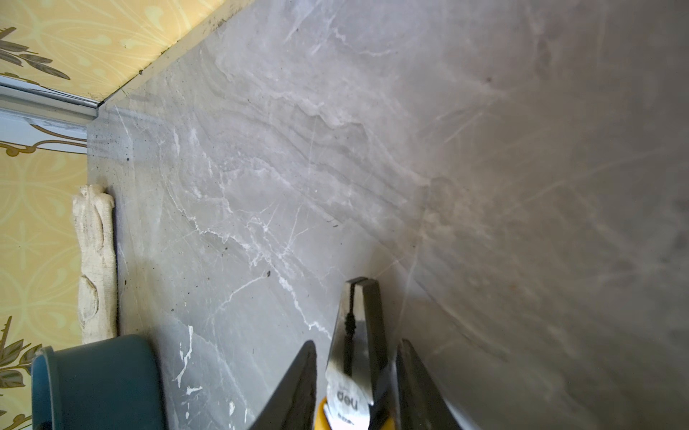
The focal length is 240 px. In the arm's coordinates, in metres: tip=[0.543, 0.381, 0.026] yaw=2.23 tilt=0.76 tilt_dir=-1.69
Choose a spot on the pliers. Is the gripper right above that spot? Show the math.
Pliers: at (381, 395)
Going straight down, the gripper lands at: (352, 354)
Gap right in the picture ≈ 0.011 m
Gap up in the picture ≈ -0.012 m
Picture right, in the arm's axes = (cos(yaw), sin(yaw)) = (cos(2.23), sin(2.23)) = (-0.612, 0.790)
Picture up, in the arm's axes = (-sin(yaw), cos(yaw)) = (-0.790, -0.612)
Move = gap right × picture right + gap up × picture up = 0.011 × (-0.612, 0.790) + (-0.012) × (-0.790, -0.612) = (0.003, 0.016) m
Goal = tip + move = (0.543, 0.381) + (0.003, 0.016) = (0.546, 0.397) m
Length of the move = √(0.003² + 0.016²) = 0.016 m
Lined up (within 0.02 m)? 0.016 < 0.02, so yes
